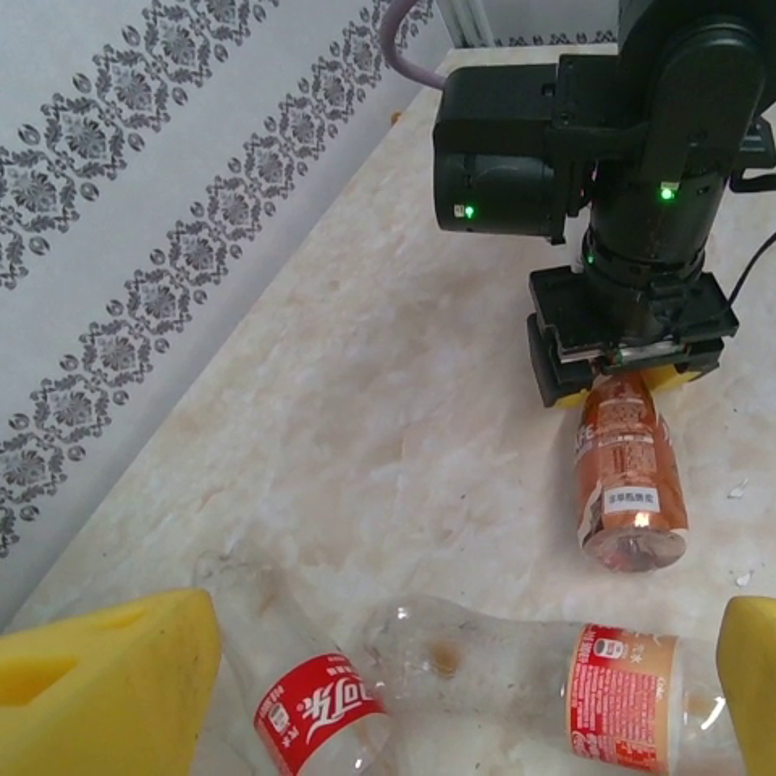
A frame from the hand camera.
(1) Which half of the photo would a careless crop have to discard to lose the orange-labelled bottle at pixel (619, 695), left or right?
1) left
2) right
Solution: 2) right
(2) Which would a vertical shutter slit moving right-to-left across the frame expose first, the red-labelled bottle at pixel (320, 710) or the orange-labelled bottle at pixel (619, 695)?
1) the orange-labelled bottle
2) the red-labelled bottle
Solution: 1) the orange-labelled bottle
